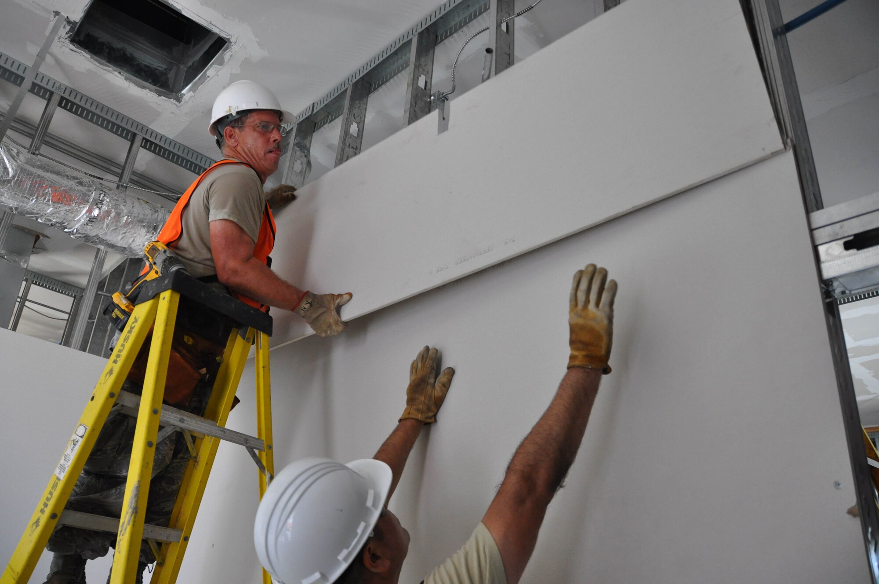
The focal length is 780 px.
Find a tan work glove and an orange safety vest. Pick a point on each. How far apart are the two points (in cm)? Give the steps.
Tan work glove: pixel (591, 318), depth ≈ 183.9 cm
Orange safety vest: pixel (262, 239), depth ≈ 267.1 cm
Offset in the image plane ≈ 99.5 cm
Depth offset = 267.1 - 183.9 = 83.2 cm
Straight-line distance = √(offset in the image plane² + depth offset²) = √(99.5² + 83.2²) = 129.7 cm
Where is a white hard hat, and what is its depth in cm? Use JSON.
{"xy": [245, 102], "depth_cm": 281.4}
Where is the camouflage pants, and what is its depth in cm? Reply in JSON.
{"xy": [114, 476], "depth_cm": 234.2}
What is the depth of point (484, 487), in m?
2.028
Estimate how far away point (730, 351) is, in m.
1.744
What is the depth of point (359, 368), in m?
2.587
